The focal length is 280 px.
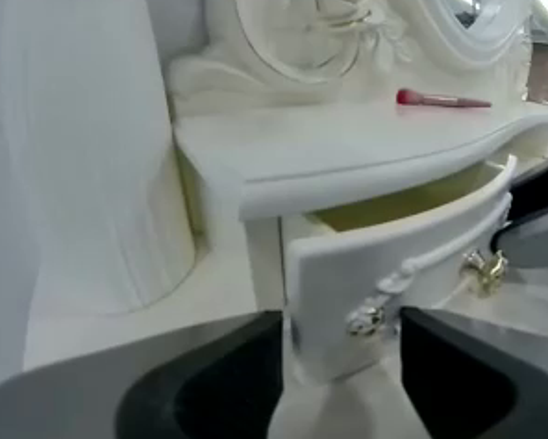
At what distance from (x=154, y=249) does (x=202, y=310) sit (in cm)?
4.3

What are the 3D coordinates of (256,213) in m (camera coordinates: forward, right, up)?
(0.086, -0.005, 0.002)

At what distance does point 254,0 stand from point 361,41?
106 mm

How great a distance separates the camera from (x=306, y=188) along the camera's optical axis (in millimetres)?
86

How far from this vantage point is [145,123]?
5.58 inches

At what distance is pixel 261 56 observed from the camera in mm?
173

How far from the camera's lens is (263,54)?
17.3cm

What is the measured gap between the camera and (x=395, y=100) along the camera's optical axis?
0.808 ft

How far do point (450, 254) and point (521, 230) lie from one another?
0.067 m

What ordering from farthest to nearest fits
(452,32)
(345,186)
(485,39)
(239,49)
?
(485,39)
(452,32)
(239,49)
(345,186)

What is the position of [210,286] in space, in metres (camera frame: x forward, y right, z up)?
(0.178, -0.040, -0.041)

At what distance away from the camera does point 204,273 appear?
0.187 meters

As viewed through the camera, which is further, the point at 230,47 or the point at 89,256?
the point at 230,47

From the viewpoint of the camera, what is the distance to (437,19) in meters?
0.214

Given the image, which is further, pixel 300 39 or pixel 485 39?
pixel 485 39

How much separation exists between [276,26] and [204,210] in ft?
0.448

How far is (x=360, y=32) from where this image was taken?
0.644 feet

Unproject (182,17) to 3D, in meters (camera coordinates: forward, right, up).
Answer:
(0.171, -0.073, 0.140)

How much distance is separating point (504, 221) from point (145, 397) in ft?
0.624

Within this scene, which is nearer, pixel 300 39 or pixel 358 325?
pixel 358 325

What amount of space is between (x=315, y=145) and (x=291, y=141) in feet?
0.041

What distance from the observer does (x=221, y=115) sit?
185mm

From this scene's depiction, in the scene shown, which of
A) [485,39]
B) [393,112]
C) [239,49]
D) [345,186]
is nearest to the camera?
[345,186]
